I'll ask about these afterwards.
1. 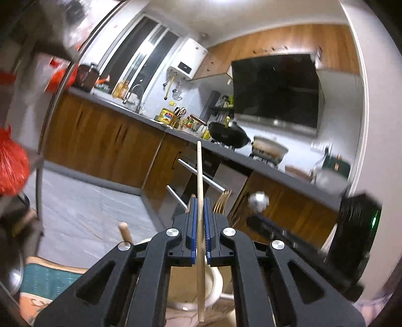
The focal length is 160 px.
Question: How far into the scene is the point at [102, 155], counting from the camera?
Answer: 1210 mm

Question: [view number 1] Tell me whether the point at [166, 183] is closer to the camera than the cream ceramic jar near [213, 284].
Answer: No

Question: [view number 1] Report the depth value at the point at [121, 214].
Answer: 1095 mm

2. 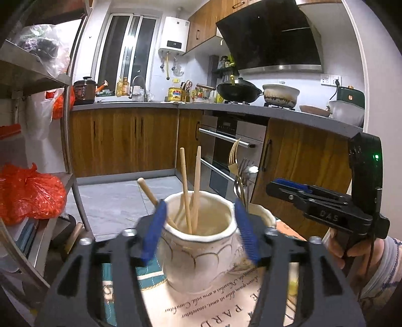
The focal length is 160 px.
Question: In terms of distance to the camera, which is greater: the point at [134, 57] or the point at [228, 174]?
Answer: The point at [134, 57]

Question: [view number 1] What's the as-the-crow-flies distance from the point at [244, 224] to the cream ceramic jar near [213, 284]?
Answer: 556 mm

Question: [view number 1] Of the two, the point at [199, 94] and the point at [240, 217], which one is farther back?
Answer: The point at [199, 94]

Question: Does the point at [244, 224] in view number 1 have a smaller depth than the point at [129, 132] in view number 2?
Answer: Yes

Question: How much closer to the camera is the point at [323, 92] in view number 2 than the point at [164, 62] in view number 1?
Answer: 1051 mm

